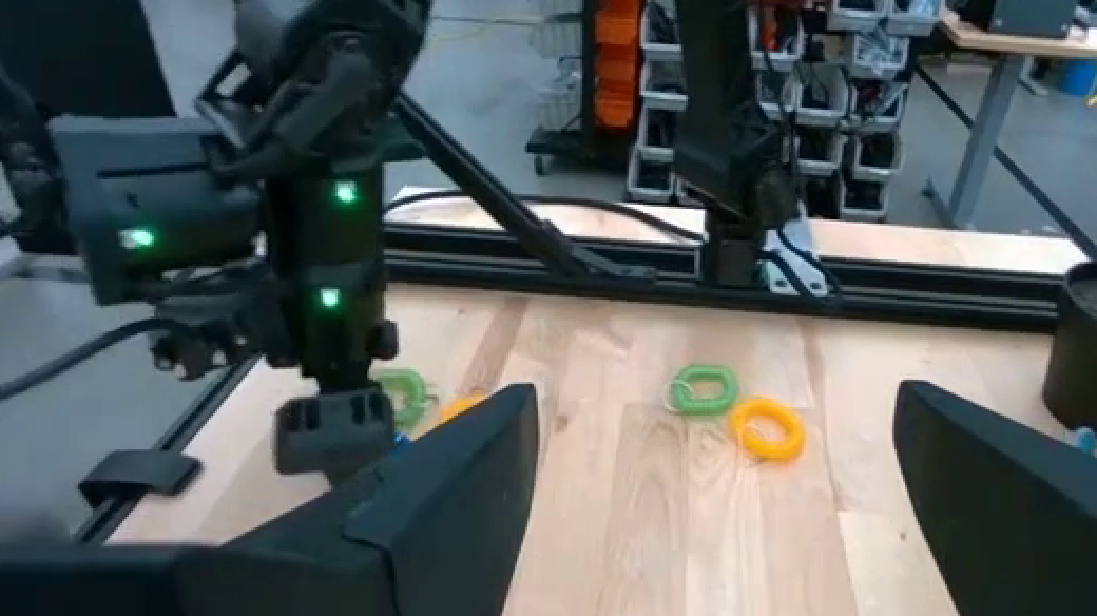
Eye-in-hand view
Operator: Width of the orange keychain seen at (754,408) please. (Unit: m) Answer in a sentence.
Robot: The orange keychain seen at (754,408) has a width of 0.050 m.
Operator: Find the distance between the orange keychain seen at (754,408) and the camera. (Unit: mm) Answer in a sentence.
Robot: From the lens, the orange keychain seen at (754,408) is about 489 mm away.
